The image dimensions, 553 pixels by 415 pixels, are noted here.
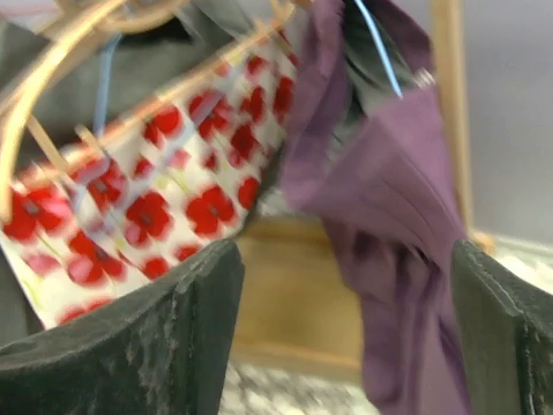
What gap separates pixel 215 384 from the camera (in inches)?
5.07

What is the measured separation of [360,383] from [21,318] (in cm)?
38.6

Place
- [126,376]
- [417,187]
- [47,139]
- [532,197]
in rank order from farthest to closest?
[532,197] > [47,139] > [417,187] > [126,376]

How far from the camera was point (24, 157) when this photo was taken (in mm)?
484

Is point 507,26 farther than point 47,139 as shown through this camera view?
Yes

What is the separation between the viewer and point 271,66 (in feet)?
2.105

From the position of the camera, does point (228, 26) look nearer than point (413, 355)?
No

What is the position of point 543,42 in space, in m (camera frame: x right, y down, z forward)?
(0.291, -0.181, 0.501)

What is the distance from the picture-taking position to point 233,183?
23.82 inches

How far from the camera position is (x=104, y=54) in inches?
21.30

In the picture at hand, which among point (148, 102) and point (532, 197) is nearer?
point (148, 102)

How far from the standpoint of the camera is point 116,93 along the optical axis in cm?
56.2

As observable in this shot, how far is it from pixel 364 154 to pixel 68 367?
1.060 feet

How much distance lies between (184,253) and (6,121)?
0.726ft

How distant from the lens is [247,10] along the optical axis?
25.11 inches

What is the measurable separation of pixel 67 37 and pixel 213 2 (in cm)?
19.7

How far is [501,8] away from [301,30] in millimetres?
258

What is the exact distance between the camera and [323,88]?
18.61 inches

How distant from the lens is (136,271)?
1.741ft

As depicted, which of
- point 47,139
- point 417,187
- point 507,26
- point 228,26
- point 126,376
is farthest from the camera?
point 228,26

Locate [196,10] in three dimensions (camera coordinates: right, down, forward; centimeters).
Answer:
(-8.7, -22.0, 57.2)

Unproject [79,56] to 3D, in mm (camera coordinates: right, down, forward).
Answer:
(-171, -134, 469)

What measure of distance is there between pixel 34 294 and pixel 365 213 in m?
0.298
